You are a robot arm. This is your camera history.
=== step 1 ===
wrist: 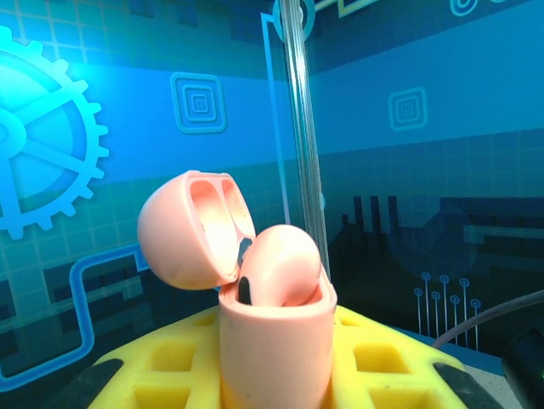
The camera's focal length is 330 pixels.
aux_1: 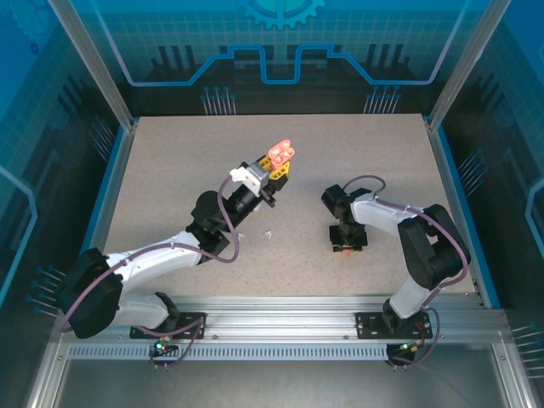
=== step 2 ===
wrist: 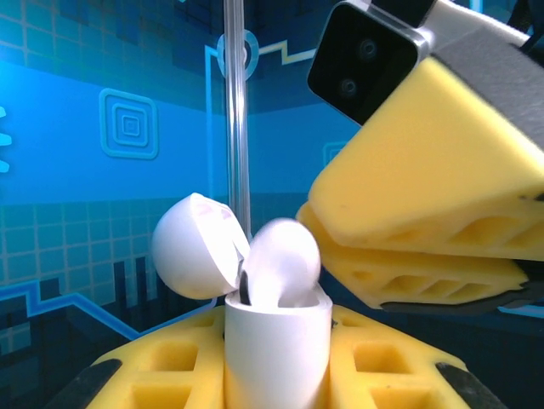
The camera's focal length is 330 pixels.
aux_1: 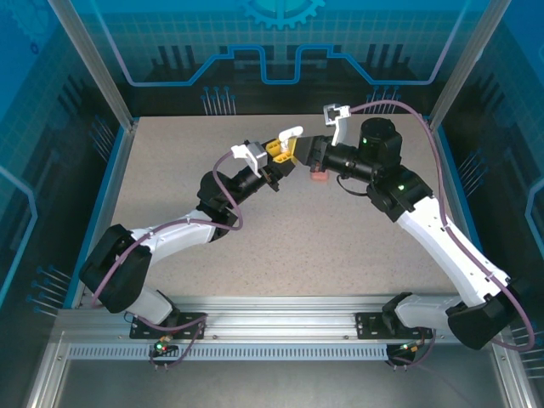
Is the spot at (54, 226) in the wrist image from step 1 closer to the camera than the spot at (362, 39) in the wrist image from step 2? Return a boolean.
false
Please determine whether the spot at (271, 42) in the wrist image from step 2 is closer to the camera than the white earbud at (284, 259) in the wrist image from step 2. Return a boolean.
false
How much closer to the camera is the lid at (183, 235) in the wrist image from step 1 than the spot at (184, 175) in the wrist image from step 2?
63.9 centimetres
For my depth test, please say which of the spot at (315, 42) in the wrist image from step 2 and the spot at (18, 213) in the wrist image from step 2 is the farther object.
the spot at (315, 42) in the wrist image from step 2
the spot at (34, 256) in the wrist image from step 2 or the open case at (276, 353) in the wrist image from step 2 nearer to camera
the open case at (276, 353) in the wrist image from step 2
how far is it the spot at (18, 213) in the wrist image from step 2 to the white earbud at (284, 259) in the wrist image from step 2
52.0 centimetres
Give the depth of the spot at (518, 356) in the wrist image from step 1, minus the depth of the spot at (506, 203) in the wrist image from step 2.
14.9 centimetres
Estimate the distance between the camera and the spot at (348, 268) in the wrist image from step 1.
82.8 centimetres
